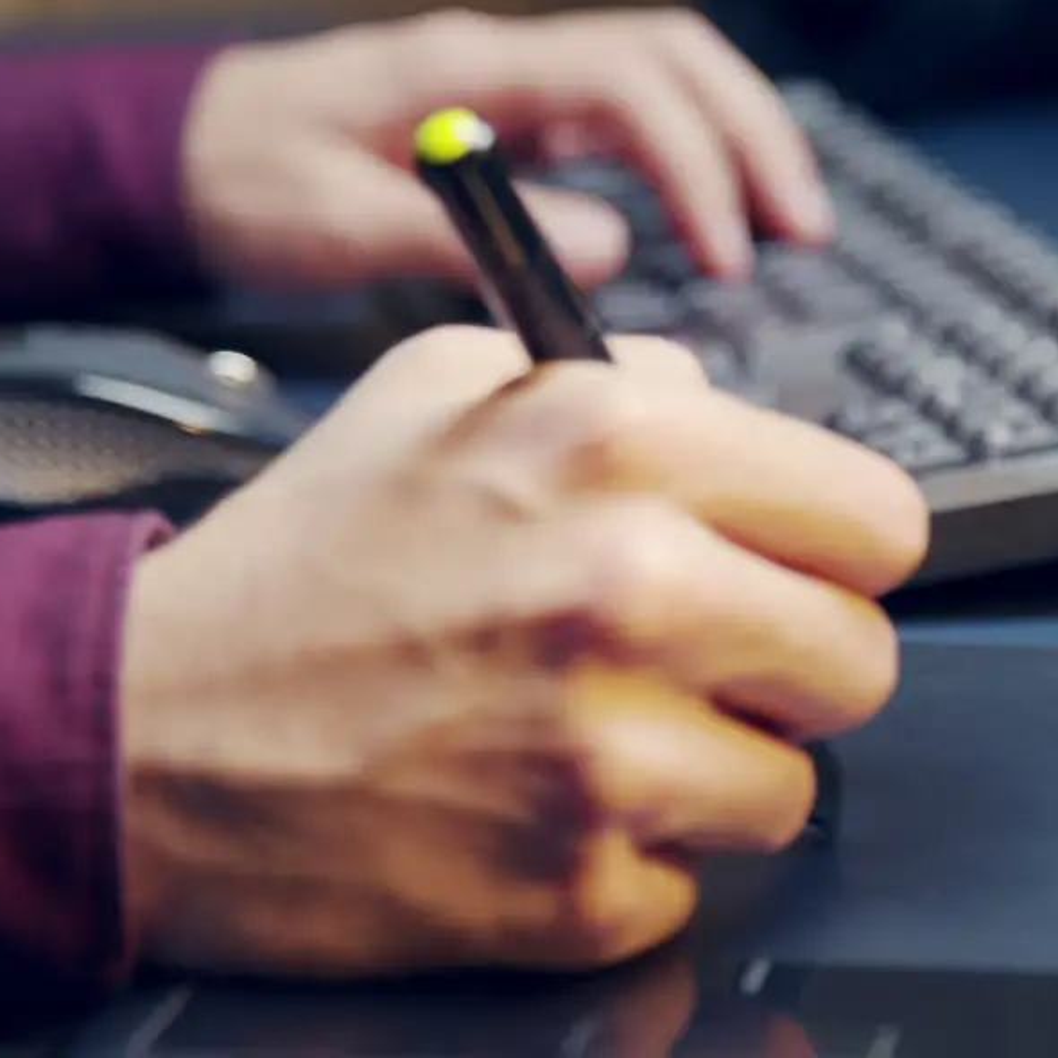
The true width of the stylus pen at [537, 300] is 1.5 centimetres.
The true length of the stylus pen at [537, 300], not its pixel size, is 14.0 centimetres.
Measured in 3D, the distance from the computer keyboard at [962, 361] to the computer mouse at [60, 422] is 20.0 centimetres.
